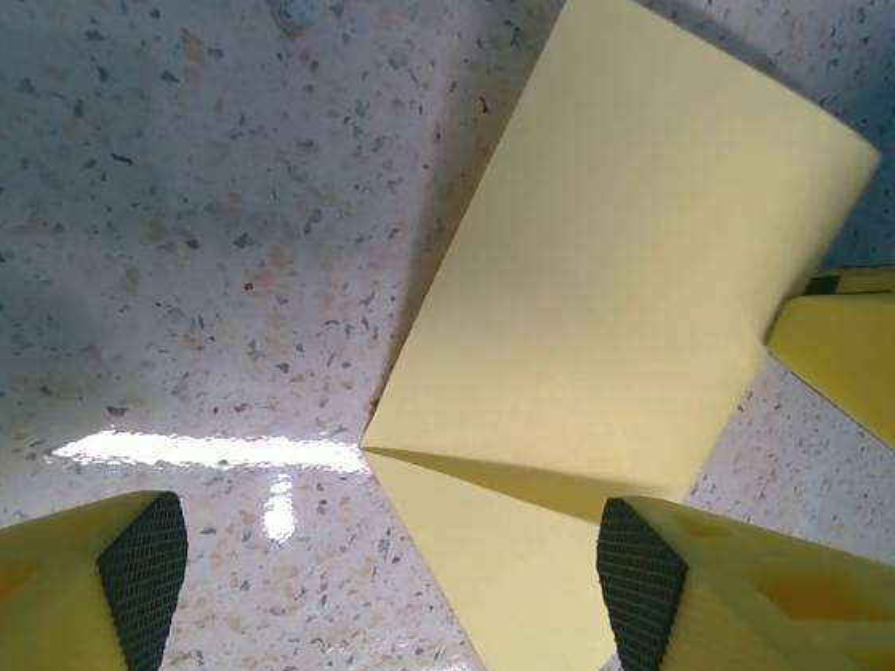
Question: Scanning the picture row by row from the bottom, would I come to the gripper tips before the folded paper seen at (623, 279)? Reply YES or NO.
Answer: YES.

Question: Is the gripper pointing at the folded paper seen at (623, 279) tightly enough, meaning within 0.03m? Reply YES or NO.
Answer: NO.

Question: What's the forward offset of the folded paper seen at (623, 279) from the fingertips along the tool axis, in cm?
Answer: Close to 4.9cm.

